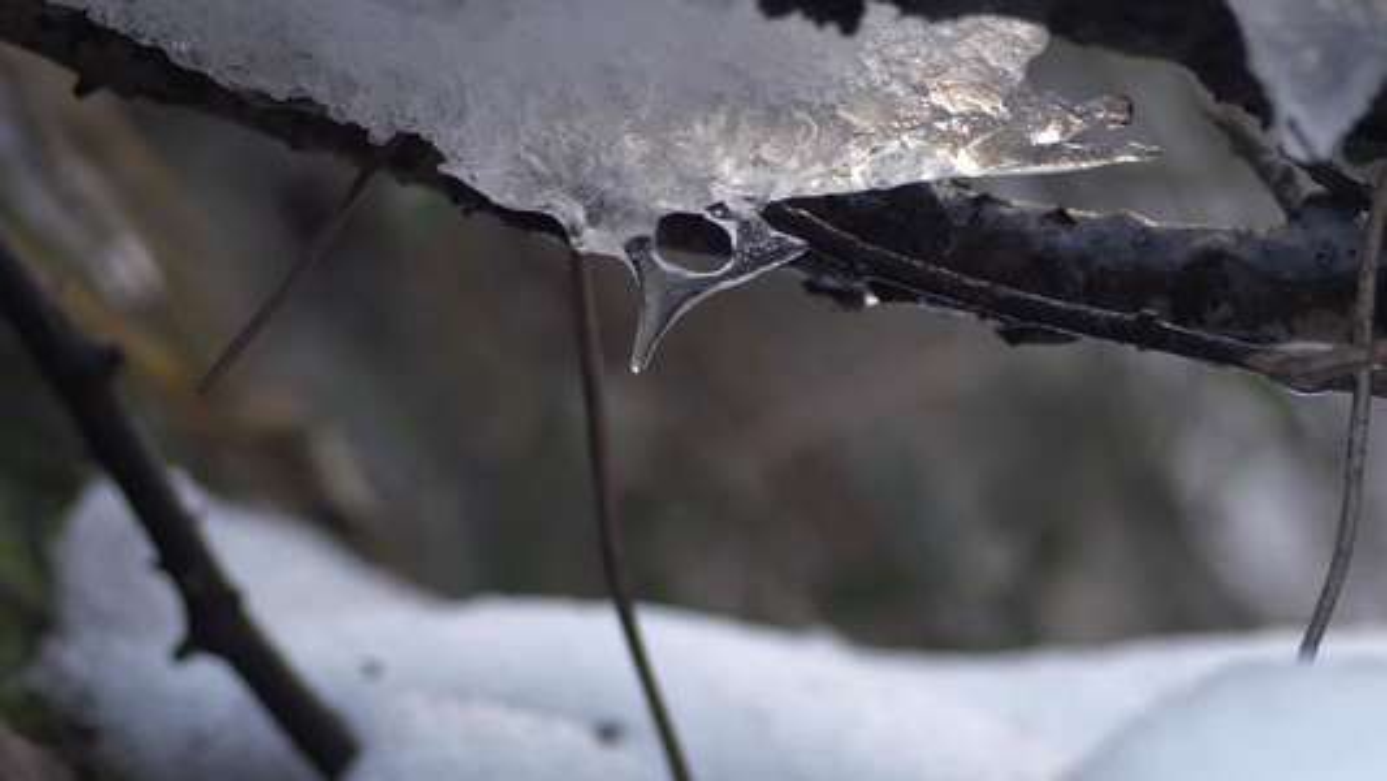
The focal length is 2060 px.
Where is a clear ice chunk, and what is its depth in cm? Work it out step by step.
Pixel: (701, 285)
Edges: (636, 326), (768, 227)
Size in pixels = sqrt((768 - 636)^2 + (326 - 227)^2) = 165 px
Real size ≈ 2.3 cm
Depth = focal length * real size / size in pixels = 2060 * 2.3 / 165 = 28.7 cm
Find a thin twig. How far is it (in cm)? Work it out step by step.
Pixel: (297, 269)
Edges: (204, 391), (402, 134)
Size in pixels = sqrt((402 - 204)^2 + (391 - 134)^2) = 324 px
Real size ≈ 4.7 cm
Depth = focal length * real size / size in pixels = 2060 * 4.7 / 324 = 29.9 cm
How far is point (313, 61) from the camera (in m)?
0.272
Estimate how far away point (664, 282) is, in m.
0.283
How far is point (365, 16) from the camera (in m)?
0.271
